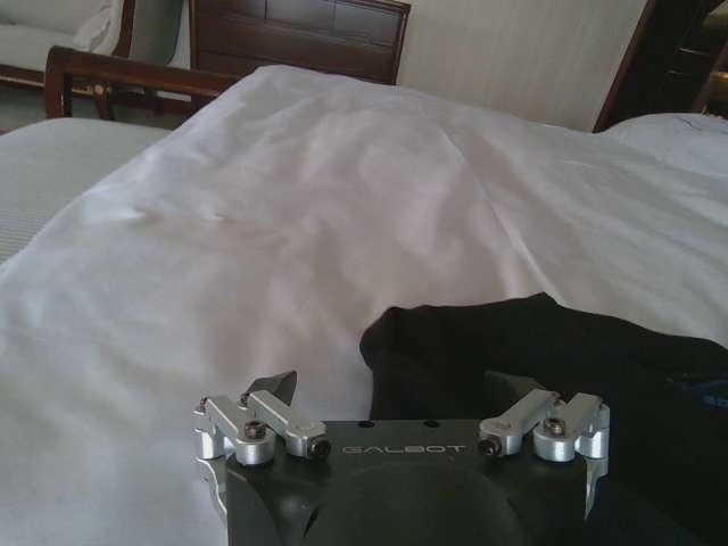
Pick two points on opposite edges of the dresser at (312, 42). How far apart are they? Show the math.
Real span ~ 115.9 cm
Opposite edges: (190, 42), (403, 42)
Span in the image = 403 - 190 = 213 px
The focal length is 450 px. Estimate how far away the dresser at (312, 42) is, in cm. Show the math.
Distance from the camera = focal length * real span / span in the image = 450 * 115.9 / 213 = 244.9 cm
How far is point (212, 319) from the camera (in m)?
0.250
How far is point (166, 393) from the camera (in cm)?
20.4
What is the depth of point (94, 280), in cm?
26.6
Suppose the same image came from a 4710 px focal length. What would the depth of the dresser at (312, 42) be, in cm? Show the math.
Distance from the camera = focal length * real span / span in the image = 4710 * 115.9 / 213 = 2562.9 cm
